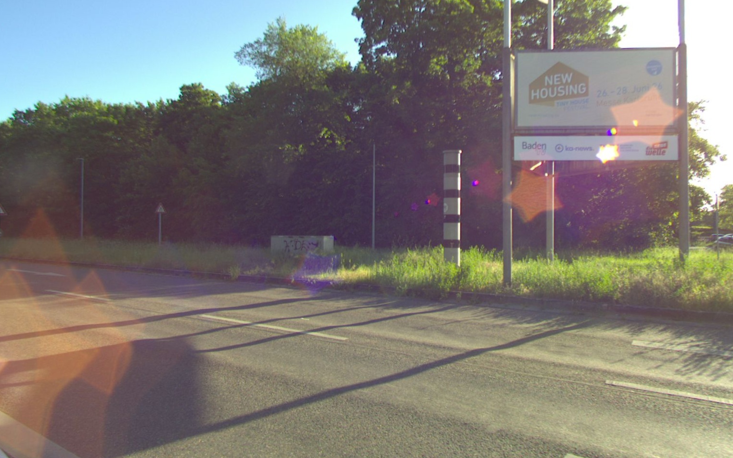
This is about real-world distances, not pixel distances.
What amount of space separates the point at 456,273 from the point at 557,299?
1.88 metres

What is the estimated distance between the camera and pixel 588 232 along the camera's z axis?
26877 millimetres

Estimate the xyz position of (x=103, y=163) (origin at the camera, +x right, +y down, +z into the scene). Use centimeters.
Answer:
(-2945, -716, 5380)

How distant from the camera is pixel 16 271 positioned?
57.4 ft

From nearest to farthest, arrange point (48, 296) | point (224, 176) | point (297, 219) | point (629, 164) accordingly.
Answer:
point (629, 164) < point (48, 296) < point (297, 219) < point (224, 176)

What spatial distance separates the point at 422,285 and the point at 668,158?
5123 mm

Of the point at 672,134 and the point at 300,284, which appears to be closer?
the point at 672,134

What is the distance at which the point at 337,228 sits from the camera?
106ft

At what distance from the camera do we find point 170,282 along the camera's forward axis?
13178 millimetres

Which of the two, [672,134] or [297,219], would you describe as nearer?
[672,134]

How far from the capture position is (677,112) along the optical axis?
29.2 ft

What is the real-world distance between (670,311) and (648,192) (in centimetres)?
2070

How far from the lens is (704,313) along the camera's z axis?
22.3 ft

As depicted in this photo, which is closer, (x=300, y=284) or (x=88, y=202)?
(x=300, y=284)

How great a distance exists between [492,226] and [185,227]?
26.0 meters

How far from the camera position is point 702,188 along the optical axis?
26.9m

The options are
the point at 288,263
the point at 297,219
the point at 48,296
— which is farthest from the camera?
the point at 297,219

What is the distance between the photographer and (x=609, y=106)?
8.93m

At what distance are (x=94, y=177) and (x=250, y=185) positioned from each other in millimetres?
23831

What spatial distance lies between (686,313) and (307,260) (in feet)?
30.8

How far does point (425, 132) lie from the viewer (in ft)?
94.2

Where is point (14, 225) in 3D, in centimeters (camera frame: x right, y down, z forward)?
(-4230, -43, 5797)

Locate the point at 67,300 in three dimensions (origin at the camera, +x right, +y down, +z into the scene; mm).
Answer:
(-6108, 1416, 9880)
